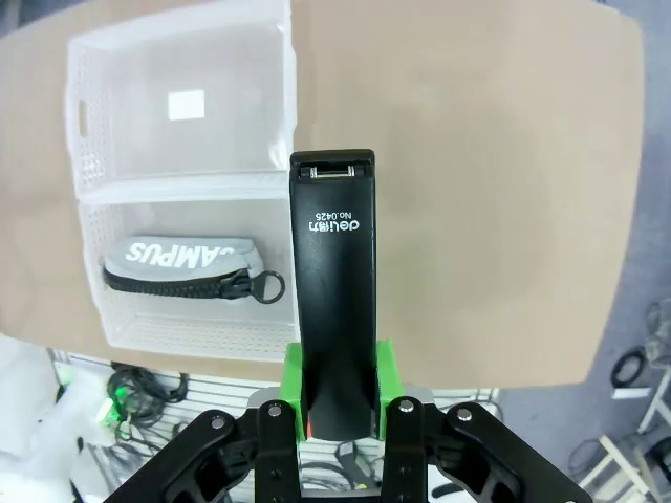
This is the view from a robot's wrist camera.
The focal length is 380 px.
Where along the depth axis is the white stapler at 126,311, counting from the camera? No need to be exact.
Not visible
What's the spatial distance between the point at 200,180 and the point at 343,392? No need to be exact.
Approximately 365 millimetres
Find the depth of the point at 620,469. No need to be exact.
Approximately 1645 millimetres
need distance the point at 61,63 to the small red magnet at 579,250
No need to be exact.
Not in view
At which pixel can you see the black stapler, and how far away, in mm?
334,287, 132 millimetres
